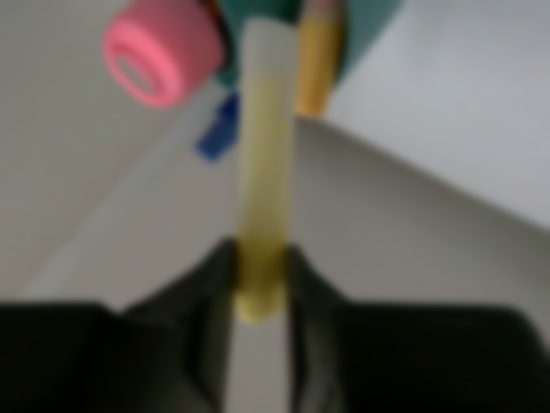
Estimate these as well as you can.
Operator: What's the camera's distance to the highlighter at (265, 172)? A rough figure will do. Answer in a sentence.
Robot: Its depth is about 5 inches.
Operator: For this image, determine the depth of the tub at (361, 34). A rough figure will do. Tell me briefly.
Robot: Maybe 6 inches.
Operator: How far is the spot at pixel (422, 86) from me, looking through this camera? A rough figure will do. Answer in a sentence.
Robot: It's 10 inches away.
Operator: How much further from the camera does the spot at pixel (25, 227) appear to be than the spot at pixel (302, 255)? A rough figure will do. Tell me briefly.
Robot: About 8 inches.
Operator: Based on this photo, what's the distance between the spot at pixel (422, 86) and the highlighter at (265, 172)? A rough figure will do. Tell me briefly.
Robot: About 7 inches apart.
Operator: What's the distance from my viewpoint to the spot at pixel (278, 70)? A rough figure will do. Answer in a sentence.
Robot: The spot at pixel (278, 70) sits about 5 inches away.
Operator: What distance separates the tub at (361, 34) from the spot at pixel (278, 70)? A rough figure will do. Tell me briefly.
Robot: About 2 inches apart.
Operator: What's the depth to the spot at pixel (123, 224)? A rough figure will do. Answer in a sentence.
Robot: The spot at pixel (123, 224) sits about 15 inches away.
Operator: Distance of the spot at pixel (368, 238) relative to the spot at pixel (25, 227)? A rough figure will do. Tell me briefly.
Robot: ~14 inches
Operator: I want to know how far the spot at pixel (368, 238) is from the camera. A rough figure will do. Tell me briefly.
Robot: 13 inches from the camera.
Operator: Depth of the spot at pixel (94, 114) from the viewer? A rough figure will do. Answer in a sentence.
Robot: It's 13 inches away.
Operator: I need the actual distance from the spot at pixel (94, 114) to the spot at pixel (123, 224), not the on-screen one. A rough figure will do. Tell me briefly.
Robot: About 5 inches apart.
